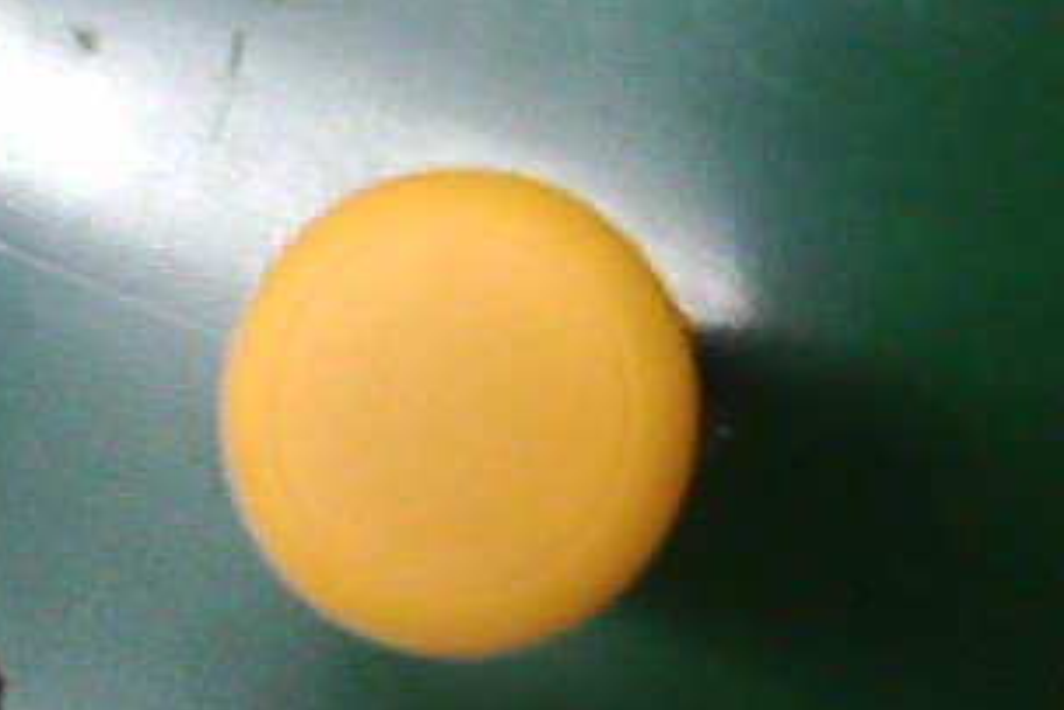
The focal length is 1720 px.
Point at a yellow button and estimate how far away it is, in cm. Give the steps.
Location: (463, 379)
Edge pixels: (458, 173), (458, 655)
Apparent span = 655 − 173 = 482 px
Real span ≈ 3.5 cm
Distance from the camera = focal length × real span ÷ apparent span = 1720 × 3.5 ÷ 482 = 12.5 cm
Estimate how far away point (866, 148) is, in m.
0.21
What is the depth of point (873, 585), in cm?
20.4
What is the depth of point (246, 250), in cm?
21.2
